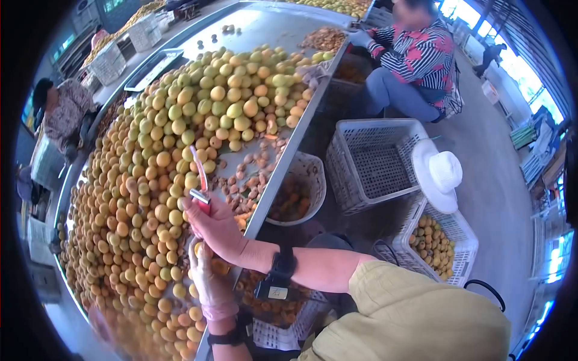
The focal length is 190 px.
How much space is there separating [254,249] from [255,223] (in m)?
0.120

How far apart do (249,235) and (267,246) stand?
0.359 feet

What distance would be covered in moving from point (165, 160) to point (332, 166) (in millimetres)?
716

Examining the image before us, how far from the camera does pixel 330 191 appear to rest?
934 mm

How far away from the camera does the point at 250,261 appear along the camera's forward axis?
0.253m

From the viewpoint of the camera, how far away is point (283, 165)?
0.430m

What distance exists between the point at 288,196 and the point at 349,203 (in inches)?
10.45

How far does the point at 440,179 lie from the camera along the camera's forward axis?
2.131ft

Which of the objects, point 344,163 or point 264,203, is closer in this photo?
point 264,203

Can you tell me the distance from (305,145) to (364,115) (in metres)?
0.376

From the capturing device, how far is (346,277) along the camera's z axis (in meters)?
0.266

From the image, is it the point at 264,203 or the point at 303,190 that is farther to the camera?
the point at 303,190

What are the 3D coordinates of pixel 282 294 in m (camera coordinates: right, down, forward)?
(-0.024, 0.178, 0.255)

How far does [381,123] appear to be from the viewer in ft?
2.624

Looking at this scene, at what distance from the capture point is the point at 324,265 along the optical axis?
271 mm

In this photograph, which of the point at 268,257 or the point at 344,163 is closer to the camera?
the point at 268,257

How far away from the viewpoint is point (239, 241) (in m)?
0.257

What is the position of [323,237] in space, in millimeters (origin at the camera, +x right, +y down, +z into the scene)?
(59, 126, 407)

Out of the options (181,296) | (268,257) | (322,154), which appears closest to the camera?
(268,257)

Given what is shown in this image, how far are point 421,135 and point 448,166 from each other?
283 mm

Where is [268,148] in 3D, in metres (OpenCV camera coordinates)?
(-0.080, -0.093, 0.498)

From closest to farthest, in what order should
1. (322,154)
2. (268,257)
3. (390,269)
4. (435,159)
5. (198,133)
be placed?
1. (390,269)
2. (268,257)
3. (198,133)
4. (435,159)
5. (322,154)

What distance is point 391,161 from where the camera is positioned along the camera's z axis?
102.4 centimetres
